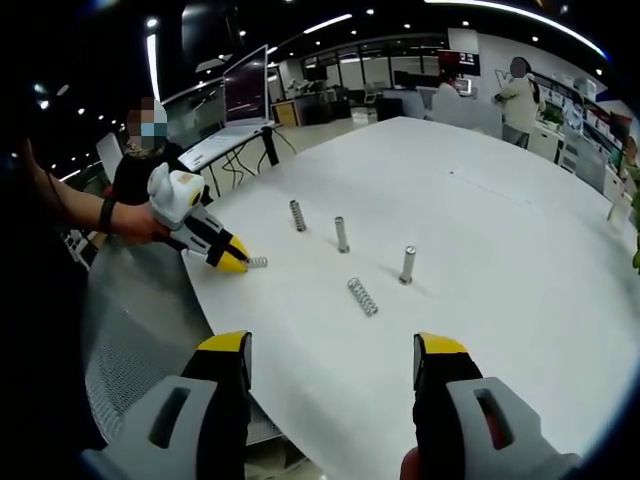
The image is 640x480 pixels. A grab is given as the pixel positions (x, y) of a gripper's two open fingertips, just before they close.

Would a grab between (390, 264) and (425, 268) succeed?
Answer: Yes

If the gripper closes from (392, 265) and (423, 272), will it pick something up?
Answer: Yes

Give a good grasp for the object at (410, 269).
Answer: [[388, 277], [425, 257]]

